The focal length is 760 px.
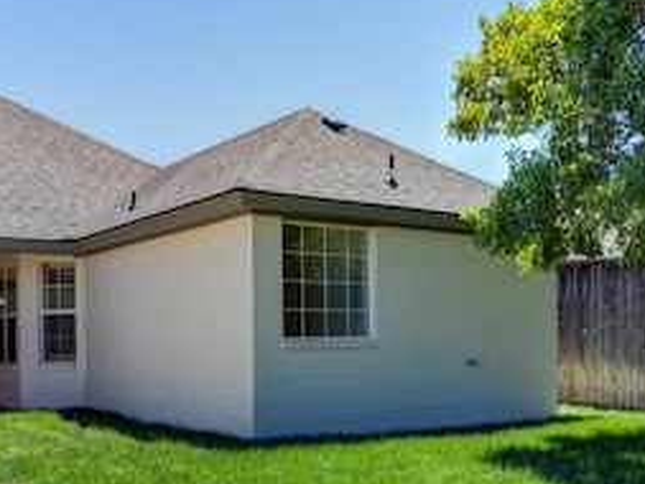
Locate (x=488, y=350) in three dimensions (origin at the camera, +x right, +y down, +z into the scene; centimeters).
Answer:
(236, 158, 1074)

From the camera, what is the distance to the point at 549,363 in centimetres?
1137

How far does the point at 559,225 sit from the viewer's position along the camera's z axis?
26.7 feet

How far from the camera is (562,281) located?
1258 cm

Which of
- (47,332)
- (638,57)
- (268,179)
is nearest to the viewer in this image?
(638,57)

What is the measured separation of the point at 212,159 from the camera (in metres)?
12.5

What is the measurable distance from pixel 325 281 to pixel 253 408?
1.93 m

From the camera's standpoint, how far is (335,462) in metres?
7.23

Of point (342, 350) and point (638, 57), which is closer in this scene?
point (638, 57)

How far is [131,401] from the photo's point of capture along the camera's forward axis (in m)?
11.1

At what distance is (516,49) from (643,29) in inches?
152

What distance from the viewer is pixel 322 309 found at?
952cm

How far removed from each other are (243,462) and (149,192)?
6.97 m

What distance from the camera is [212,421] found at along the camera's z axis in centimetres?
928

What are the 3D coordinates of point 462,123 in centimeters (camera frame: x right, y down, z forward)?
(259, -210, 1446)

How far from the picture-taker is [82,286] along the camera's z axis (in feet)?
41.8

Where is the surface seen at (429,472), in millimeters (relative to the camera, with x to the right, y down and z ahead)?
(974, 2106, 6693)

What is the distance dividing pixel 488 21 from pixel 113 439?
9.80 m

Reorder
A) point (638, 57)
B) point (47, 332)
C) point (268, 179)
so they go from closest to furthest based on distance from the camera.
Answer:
1. point (638, 57)
2. point (268, 179)
3. point (47, 332)

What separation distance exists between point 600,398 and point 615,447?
427cm

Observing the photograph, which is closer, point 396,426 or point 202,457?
point 202,457

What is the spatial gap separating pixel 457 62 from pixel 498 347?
596cm

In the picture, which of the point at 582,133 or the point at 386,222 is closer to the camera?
the point at 582,133
